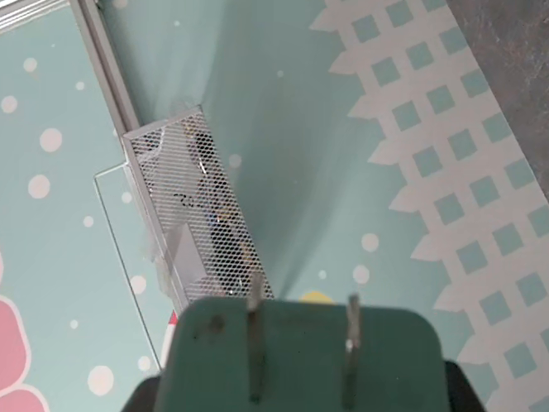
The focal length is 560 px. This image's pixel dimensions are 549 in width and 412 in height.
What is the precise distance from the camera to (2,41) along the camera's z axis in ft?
2.417

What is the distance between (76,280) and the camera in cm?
72.7

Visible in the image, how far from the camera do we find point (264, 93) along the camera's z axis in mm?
723

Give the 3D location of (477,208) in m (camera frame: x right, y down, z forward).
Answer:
(0.259, -0.003, 0.708)

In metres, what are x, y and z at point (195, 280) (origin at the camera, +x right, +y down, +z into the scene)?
(-0.075, 0.061, 0.557)

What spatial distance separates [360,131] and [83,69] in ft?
1.235

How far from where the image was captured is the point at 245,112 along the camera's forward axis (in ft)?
2.373

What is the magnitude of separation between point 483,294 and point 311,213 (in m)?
0.232

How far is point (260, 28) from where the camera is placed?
0.726 m

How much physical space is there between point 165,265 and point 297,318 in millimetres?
472

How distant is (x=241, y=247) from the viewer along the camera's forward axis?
22.48 inches

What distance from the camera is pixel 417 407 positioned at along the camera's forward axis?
79 mm

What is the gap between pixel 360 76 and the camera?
71.8cm

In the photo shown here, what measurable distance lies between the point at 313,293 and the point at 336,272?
3.6cm

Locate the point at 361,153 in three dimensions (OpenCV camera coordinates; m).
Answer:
(0.114, -0.068, 0.716)

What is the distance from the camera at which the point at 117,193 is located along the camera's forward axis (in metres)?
0.722

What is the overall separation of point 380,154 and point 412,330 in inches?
25.39
